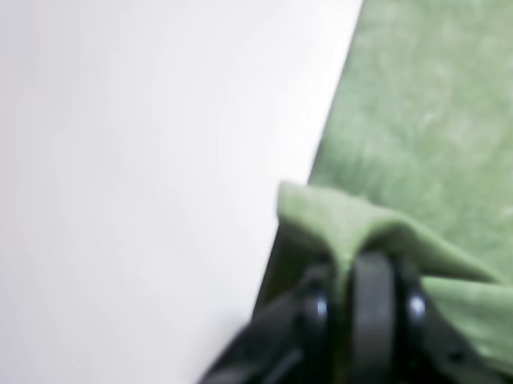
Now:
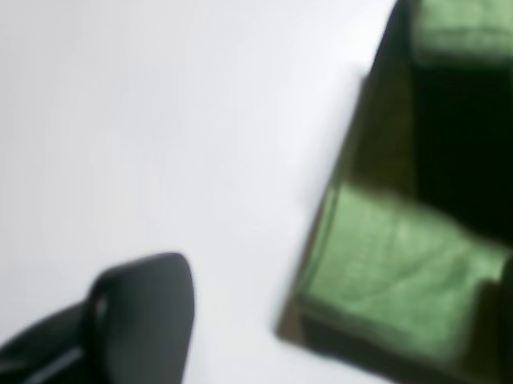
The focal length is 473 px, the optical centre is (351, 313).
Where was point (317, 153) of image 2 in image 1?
[265, 242]
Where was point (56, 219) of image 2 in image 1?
[98, 298]
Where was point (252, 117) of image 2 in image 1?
[221, 222]
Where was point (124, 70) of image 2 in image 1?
[139, 201]
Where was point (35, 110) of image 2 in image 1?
[84, 231]
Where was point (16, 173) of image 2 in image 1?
[72, 271]
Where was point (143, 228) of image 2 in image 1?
[153, 299]
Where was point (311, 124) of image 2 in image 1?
[260, 223]
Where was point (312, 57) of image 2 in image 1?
[260, 181]
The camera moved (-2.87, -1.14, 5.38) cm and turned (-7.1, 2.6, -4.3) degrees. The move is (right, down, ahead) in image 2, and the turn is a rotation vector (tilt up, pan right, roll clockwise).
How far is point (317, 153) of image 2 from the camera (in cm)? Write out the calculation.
In image 1: (265, 242)
Lens distortion: small
With the camera's turn undone = (265, 242) rotated by (7.1, -2.6, 4.3) degrees = (248, 172)
Shift in x = 248 − 317 = -69 px
Pixels from centre = 248 − 351 = -103 px
Depth = (focal length × move right − pixels from centre × move ahead) ÷ shift = (473 × (-2.87) − (-103) × 5.38) ÷ (-69) = (-1357.51 − (-554.14)) ÷ (-69) = -803.37 ÷ (-69) = 11.6 cm
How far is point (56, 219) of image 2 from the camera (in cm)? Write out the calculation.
In image 1: (98, 298)
Lens distortion: small
With the camera's turn undone = (98, 298) rotated by (7.1, -2.6, 4.3) degrees = (70, 217)
Shift in x = 70 − 56 = 14 px
Pixels from centre = 70 − 351 = -281 px
Depth = (focal length × move right − pixels from centre × move ahead) ÷ shift = (473 × (-2.87) − (-281) × 5.38) ÷ 14 = (-1357.51 − (-1511.78)) ÷ 14 = 154.27 ÷ 14 = 11.0 cm
